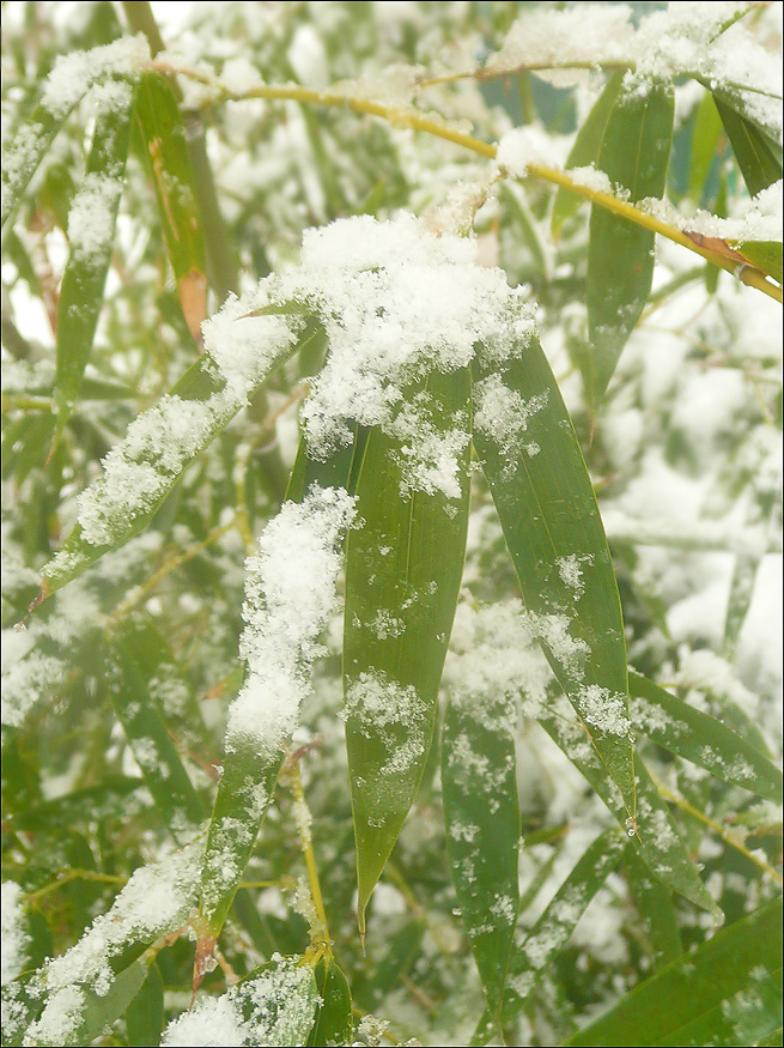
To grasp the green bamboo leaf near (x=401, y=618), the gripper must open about two centimetres.
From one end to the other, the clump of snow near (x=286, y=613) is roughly five centimetres.
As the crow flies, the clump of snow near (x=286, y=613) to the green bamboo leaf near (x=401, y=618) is two centimetres.
